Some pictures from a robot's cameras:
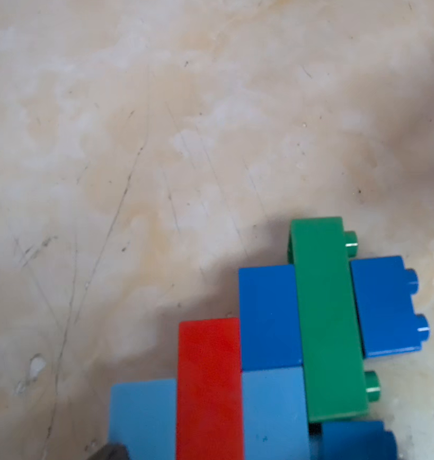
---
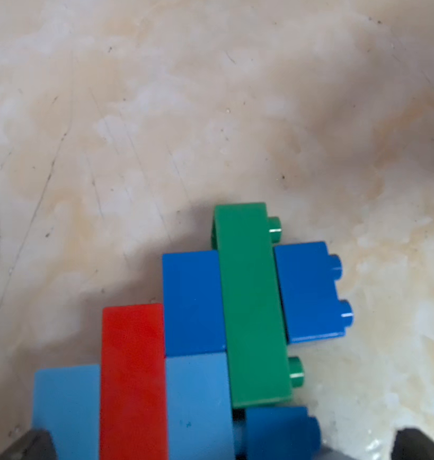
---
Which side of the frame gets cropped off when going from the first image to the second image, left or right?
left
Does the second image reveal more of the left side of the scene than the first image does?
no
